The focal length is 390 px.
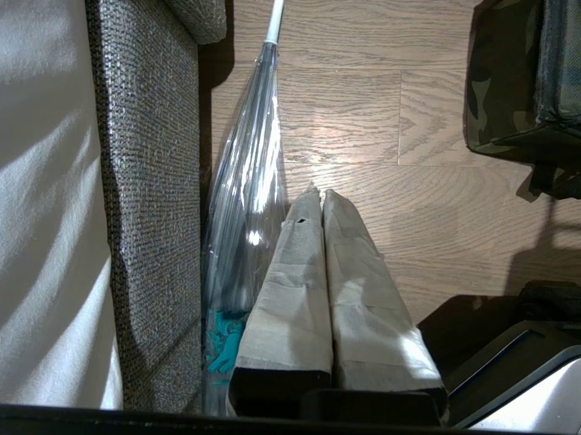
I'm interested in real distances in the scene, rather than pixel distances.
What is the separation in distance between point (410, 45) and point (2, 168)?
0.537m

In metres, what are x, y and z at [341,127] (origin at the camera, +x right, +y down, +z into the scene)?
(0.072, -0.129, 0.563)

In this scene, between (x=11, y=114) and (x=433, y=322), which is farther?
(x=433, y=322)

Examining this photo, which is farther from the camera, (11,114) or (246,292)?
(246,292)

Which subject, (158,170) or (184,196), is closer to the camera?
(158,170)

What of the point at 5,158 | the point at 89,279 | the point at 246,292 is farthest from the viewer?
the point at 246,292

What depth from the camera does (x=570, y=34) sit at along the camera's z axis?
0.372 m

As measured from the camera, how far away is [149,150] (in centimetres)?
28.9

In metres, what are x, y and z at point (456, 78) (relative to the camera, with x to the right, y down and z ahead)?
(0.233, -0.196, 0.555)

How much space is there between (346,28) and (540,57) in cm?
26.0

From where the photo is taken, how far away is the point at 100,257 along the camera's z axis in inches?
9.19

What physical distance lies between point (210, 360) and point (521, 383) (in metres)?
0.354

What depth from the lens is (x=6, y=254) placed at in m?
0.153

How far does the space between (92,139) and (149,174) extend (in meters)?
0.066

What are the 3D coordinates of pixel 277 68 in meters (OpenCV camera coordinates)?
(-0.019, -0.212, 0.558)

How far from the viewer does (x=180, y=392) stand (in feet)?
1.238

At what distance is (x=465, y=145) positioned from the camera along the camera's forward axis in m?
0.563

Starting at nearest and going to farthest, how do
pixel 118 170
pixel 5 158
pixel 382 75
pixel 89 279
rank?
1. pixel 5 158
2. pixel 89 279
3. pixel 118 170
4. pixel 382 75

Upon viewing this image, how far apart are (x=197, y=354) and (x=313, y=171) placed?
29.2cm

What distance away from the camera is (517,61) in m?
0.420

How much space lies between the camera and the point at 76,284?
0.667 ft

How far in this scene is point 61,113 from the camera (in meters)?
0.195

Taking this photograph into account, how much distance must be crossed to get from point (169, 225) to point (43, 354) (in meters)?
0.172
